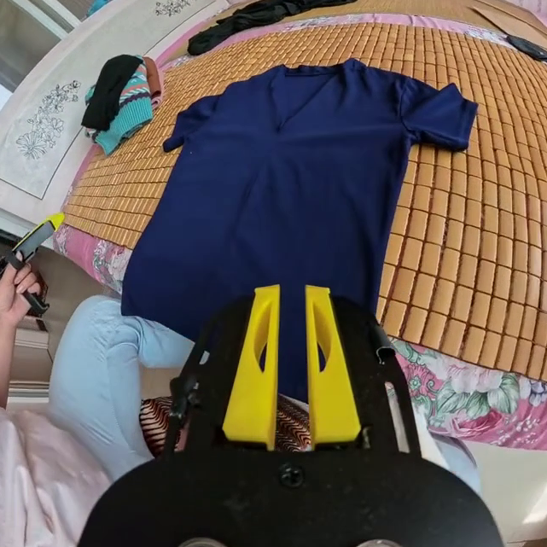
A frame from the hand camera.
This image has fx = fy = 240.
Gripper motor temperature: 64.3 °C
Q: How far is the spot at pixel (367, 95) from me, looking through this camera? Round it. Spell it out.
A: Thirty-two centimetres
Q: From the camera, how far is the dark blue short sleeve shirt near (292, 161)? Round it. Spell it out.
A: Thirty-three centimetres
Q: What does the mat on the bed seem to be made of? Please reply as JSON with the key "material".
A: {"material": "bamboo or wood tiles"}
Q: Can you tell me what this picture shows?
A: A person holding grippers with yellow fingers sits by a bed where a navy V-neck top is laid out flat on a tiled mat, with a few other folded textiles nearby.
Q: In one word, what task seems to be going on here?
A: Folding
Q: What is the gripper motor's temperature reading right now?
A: The gripper motor temperature reads 64.3 °C.
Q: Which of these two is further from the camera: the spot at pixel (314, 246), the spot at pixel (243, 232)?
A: The spot at pixel (243, 232)
